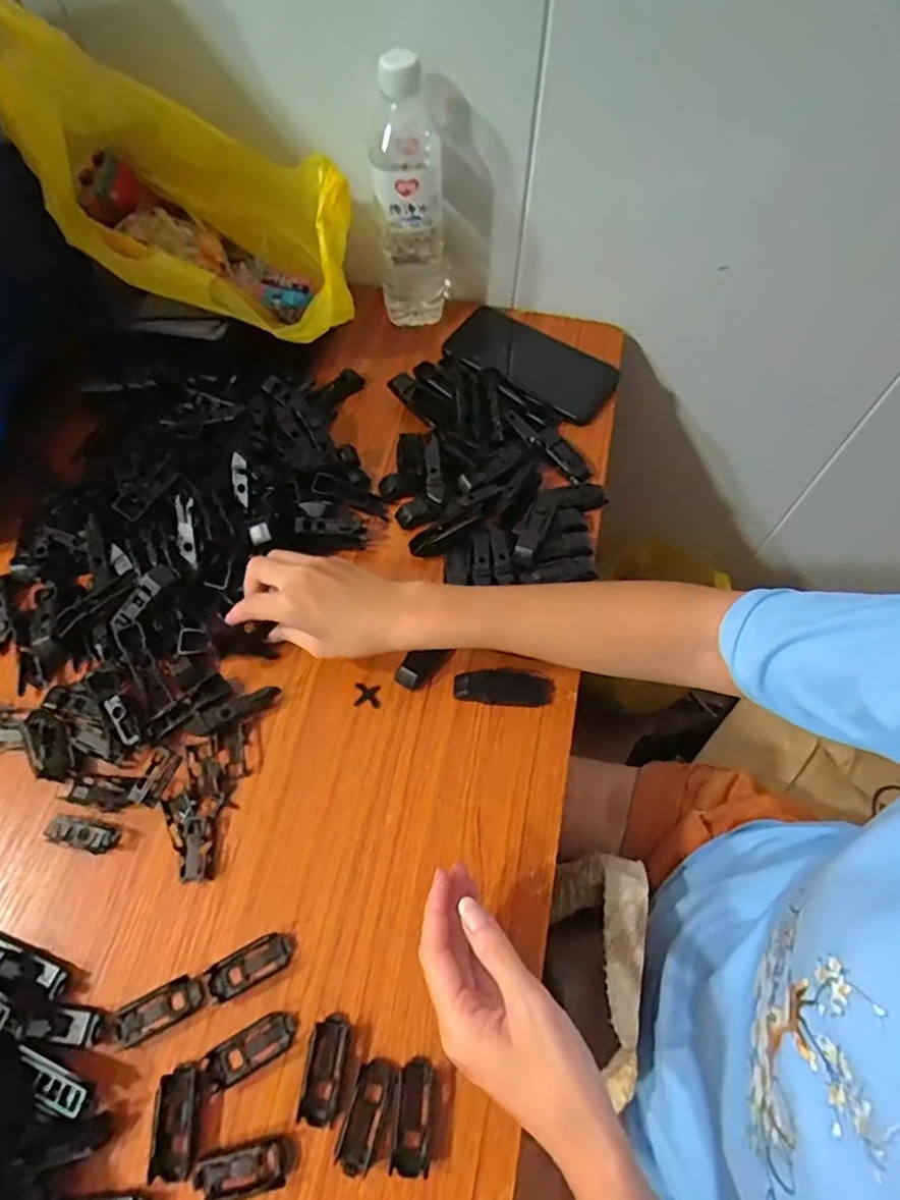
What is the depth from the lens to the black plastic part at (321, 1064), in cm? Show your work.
Edge pixels: (335, 1013), (315, 1128)
Actual size across the line of sight ≈ 6.6 cm
Apparent size = √((335 - 315)² + (1128 - 1013)²) = 117 px
Focal length ≈ 610 px
Distance = focal length · actual size / apparent size = 610 · 6.6 / 117 = 34.4 cm
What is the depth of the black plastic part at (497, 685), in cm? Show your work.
Edge pixels: (453, 684), (554, 690)
Actual size across the line of sight ≈ 7.4 cm
Apparent size = √((554 - 453)² + (690 - 684)²) = 101 px
Distance = focal length · actual size / apparent size = 610 · 7.4 / 101 = 44.7 cm
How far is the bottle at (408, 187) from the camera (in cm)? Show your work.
Edge pixels: (401, 48), (413, 327)
Actual size across the line of sight ≈ 25.1 cm
Apparent size = √((413 - 401)² + (327 - 48)²) = 279 px
Distance = focal length · actual size / apparent size = 610 · 25.1 / 279 = 54.9 cm
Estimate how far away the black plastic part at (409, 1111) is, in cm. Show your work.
Edge pixels: (419, 1057), (408, 1178)
Actual size across the line of sight ≈ 6.7 cm
Apparent size = √((419 - 408)² + (1178 - 1057)²) = 121 px
Distance = focal length · actual size / apparent size = 610 · 6.7 / 121 = 33.8 cm
